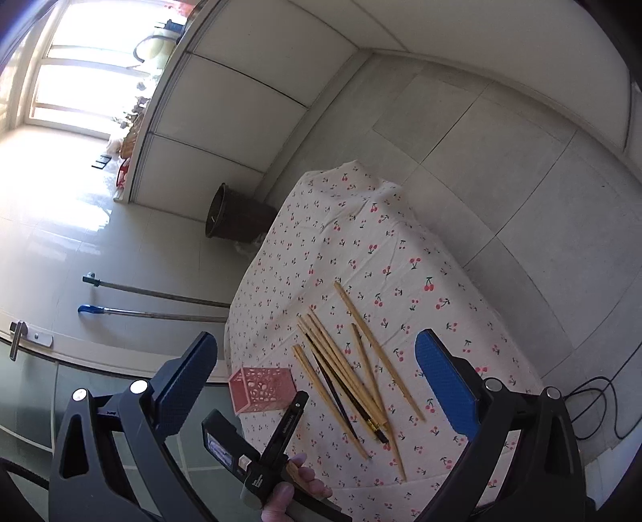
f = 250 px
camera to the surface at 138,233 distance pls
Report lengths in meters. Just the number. 0.92
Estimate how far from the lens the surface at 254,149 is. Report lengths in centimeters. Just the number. 106
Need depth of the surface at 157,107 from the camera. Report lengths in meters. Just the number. 0.73
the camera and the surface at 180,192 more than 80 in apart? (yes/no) No
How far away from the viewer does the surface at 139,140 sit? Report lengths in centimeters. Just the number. 79
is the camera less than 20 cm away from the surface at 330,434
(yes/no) No
